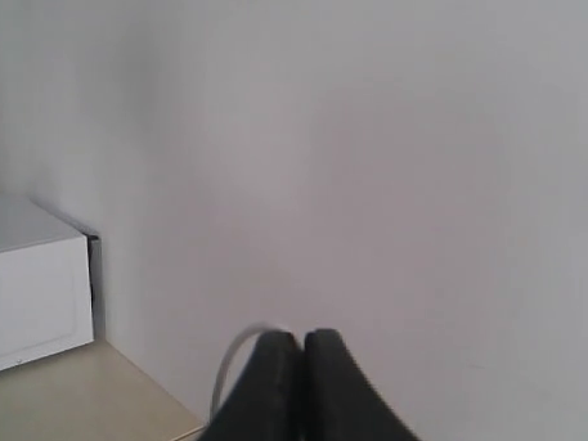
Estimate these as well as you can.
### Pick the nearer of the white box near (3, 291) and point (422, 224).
Point (422, 224).

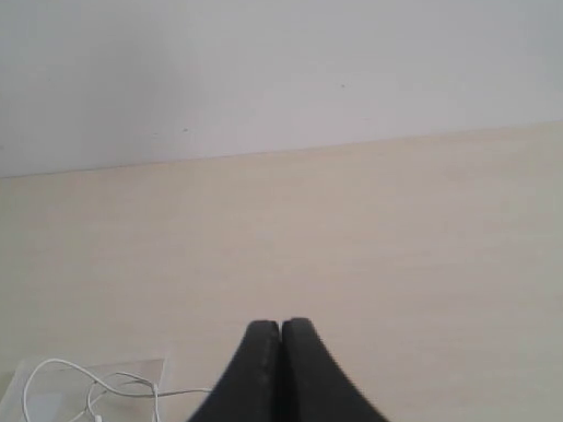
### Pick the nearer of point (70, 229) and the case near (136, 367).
The case near (136, 367).

